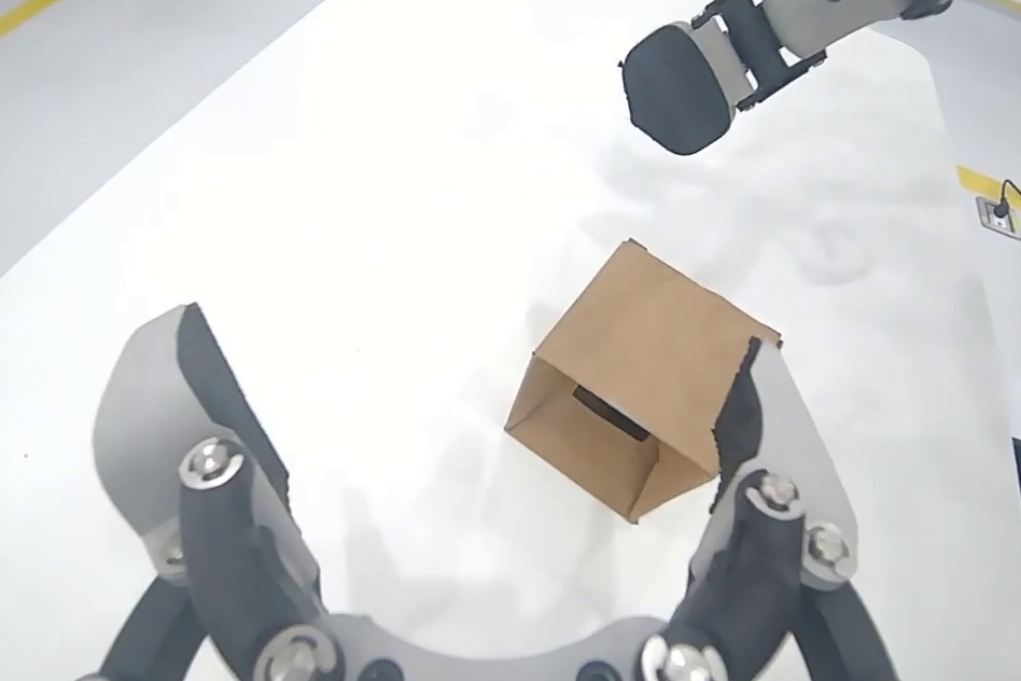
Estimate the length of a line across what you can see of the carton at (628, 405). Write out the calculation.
Actual size ≈ 11.4 cm
Edges: (578, 485), (705, 287)
Size in pixels = √((705 - 578)² + (485 - 287)²) = 235 px
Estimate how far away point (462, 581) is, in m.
0.22
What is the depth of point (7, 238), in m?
1.01
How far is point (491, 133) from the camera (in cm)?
39.0
